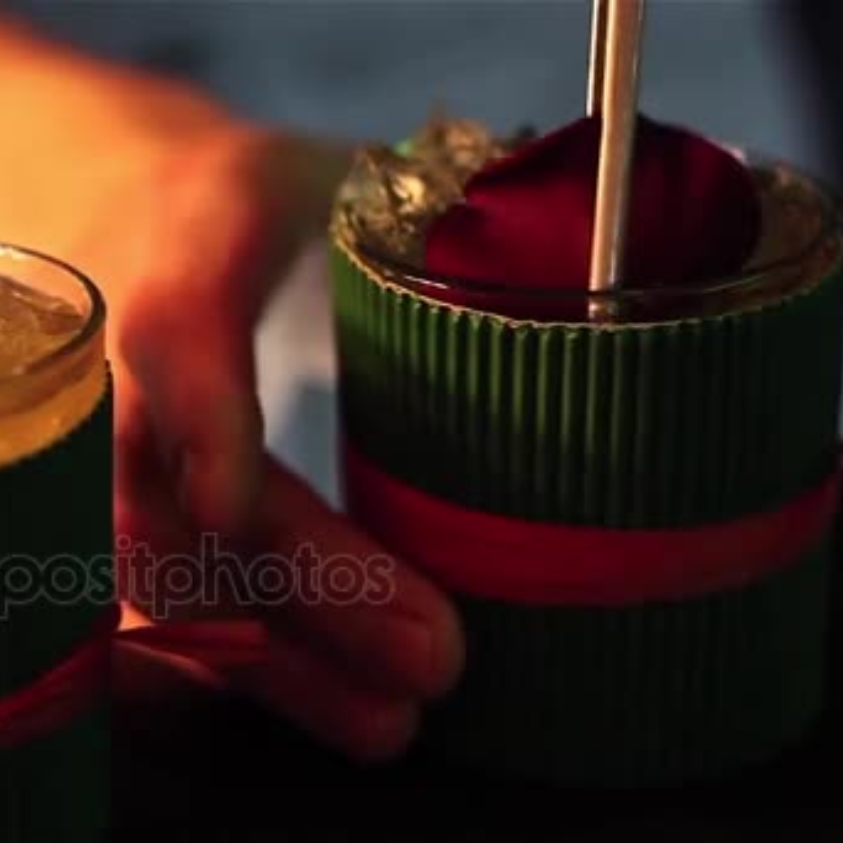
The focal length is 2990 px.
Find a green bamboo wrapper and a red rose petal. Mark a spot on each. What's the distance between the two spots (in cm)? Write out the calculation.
Green bamboo wrapper: pixel (610, 472), depth ≈ 49.0 cm
Red rose petal: pixel (558, 218), depth ≈ 48.9 cm
Difference across the image ≈ 4.3 cm
Depth difference = 49.0 - 48.9 = 0.1 cm
Total distance = sqrt(difference across the image^2 + depth difference^2) = sqrt(4.3^2 + 0.1^2) = 4.3 cm
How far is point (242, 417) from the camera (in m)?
0.51
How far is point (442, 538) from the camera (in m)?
0.51
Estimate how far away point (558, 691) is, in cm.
50.9
